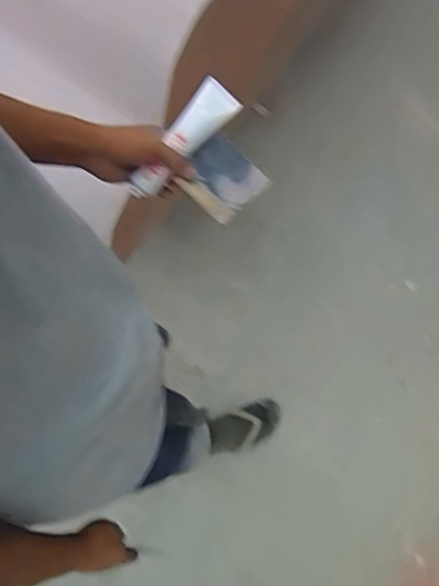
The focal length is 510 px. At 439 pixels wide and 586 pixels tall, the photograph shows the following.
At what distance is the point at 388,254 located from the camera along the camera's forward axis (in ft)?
4.83

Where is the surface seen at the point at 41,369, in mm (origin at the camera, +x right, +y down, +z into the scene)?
(-139, 60, 400)

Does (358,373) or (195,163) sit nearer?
(195,163)

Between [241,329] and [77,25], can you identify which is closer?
[77,25]

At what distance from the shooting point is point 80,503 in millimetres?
541

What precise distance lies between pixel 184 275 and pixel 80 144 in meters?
0.90

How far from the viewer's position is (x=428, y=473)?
52.85 inches

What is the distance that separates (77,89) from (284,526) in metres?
1.17

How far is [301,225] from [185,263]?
361mm

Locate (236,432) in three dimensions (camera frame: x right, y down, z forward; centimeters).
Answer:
(4.6, 37.4, 135.5)

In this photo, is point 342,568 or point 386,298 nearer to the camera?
point 342,568

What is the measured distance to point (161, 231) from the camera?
4.824 ft

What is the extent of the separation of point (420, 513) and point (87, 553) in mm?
1007

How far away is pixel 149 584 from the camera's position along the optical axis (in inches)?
53.15

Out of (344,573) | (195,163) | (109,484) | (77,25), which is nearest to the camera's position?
(109,484)

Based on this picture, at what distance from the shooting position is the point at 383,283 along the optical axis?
1465 millimetres

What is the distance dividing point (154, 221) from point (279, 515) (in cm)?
88.7

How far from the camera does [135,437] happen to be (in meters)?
0.57

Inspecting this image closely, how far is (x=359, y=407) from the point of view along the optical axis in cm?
140.6

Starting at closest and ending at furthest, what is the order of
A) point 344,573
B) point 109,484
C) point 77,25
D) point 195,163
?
1. point 109,484
2. point 195,163
3. point 77,25
4. point 344,573

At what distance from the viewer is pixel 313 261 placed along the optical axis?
58.82 inches

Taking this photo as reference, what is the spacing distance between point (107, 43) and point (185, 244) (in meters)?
0.75

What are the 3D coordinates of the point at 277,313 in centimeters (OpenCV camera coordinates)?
(16.8, 6.1, 147.4)
